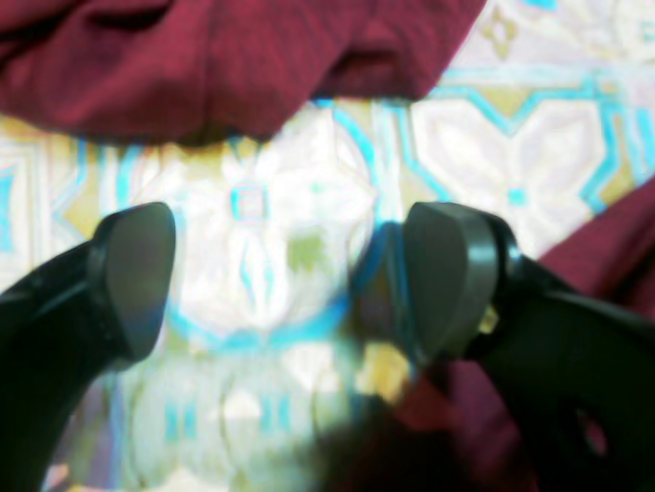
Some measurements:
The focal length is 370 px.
From point <392, 370>, how far is the t-shirt @ <166, 62>? Roughly is fine. Answer: The distance is about 11 cm.
From point <479, 242>, how far is point <501, 36>? Roughly is fine. Answer: The distance is about 10 cm.
From point <478, 314>, how far is point <41, 352>? Roughly is fine. Answer: The distance is about 8 cm.
From point <69, 230>, how far is point <520, 346>? Roughly is fine. Answer: The distance is about 13 cm.
